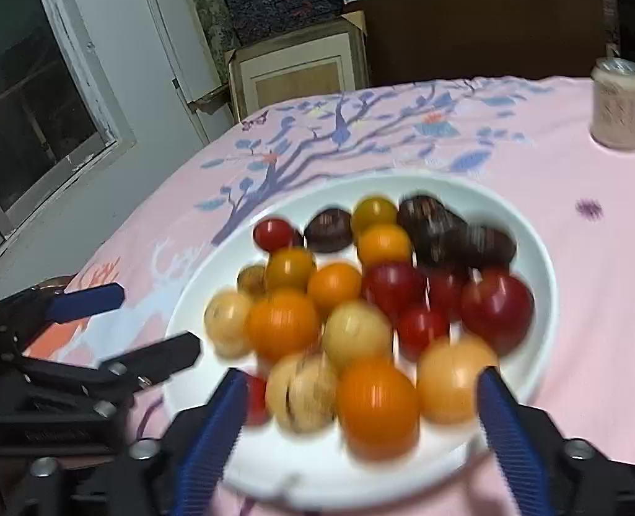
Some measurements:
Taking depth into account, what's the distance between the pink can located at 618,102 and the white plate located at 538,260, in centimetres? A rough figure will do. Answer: 24cm
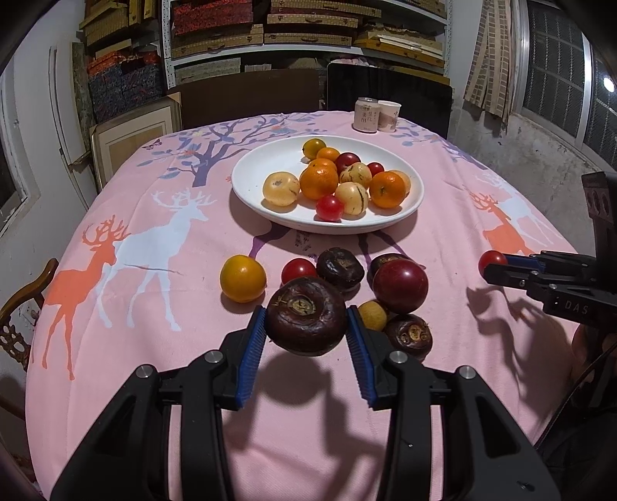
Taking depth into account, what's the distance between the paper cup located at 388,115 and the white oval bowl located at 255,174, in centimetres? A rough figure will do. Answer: 44cm
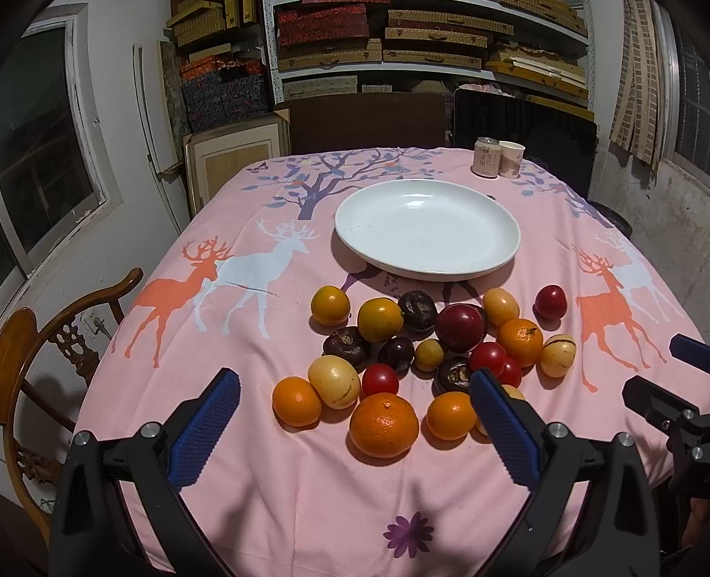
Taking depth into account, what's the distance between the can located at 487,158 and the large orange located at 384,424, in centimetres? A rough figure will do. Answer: 61cm
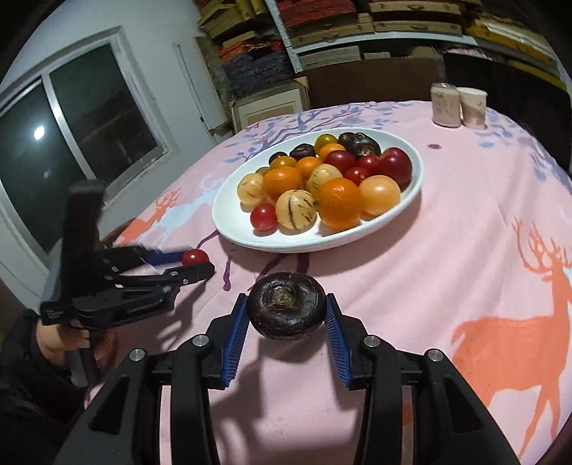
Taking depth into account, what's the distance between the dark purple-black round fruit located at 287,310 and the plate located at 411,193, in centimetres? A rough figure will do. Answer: 14cm
